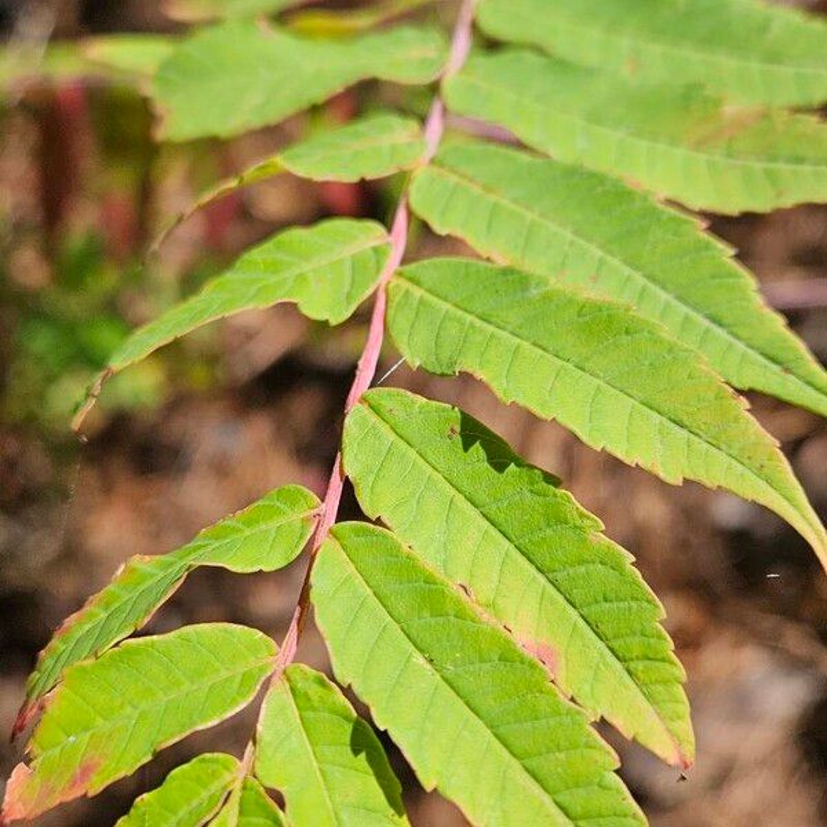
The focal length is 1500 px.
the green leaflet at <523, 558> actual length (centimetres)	7.0
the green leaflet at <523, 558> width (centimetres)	2.0
